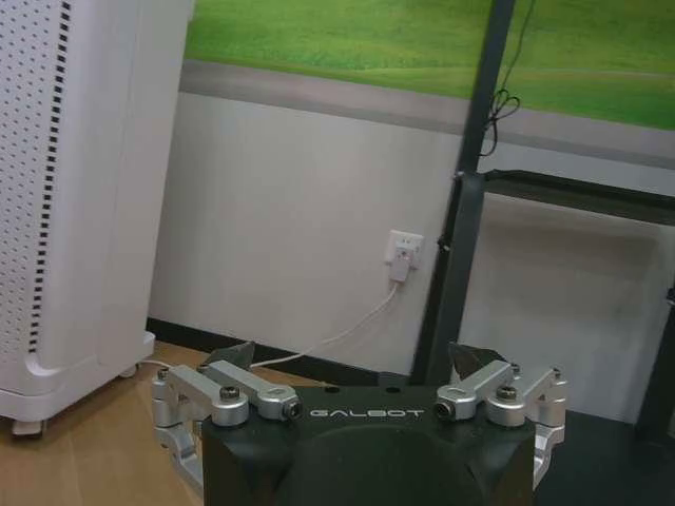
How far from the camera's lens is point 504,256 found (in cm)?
100.5

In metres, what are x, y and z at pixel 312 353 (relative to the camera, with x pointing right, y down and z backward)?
(-0.056, 0.263, -1.100)

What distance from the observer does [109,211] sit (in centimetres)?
68.8

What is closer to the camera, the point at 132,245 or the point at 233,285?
the point at 132,245

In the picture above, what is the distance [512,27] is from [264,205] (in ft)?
2.376

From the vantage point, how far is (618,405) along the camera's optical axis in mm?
1003

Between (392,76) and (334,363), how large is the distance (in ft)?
2.419

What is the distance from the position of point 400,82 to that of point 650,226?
0.672m

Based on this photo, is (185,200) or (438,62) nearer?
(438,62)

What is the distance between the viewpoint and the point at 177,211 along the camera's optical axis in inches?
43.78

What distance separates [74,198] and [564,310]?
1.048 metres

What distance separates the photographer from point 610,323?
98.7cm

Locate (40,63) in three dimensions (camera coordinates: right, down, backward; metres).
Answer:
(-0.402, -0.263, -0.561)

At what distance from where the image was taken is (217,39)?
3.429 ft

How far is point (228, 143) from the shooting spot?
1072 mm

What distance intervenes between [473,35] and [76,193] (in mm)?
899

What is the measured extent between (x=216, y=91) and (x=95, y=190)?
53.0 centimetres

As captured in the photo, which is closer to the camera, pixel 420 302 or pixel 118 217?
pixel 118 217

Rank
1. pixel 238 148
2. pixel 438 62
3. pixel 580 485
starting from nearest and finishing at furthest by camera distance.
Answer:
pixel 580 485, pixel 438 62, pixel 238 148

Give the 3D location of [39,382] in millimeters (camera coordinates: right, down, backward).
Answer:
(-452, 196, -627)

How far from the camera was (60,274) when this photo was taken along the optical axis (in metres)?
0.618

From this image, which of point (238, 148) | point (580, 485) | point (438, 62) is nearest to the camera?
point (580, 485)

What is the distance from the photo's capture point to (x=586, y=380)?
3.307 ft
